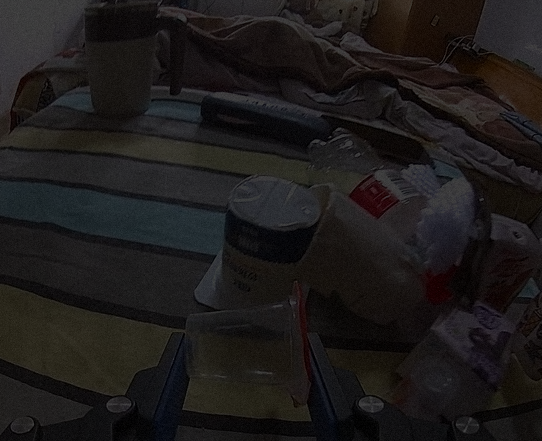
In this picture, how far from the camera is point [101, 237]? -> Maybe 19.7 cm.
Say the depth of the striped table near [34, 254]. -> The depth is 17.1 cm.
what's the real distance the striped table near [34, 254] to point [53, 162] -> About 11.9 cm apart.
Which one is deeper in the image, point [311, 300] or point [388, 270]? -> My answer is point [311, 300].
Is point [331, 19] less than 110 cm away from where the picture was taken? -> No
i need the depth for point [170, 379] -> 8.4 cm from the camera.
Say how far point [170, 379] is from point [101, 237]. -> Somewhere around 14.3 cm.
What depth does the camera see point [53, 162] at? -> Estimated at 25.0 cm.
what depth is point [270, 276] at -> I'd say 16.2 cm.
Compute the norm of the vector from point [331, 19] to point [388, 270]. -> About 292.1 cm, straight-line.
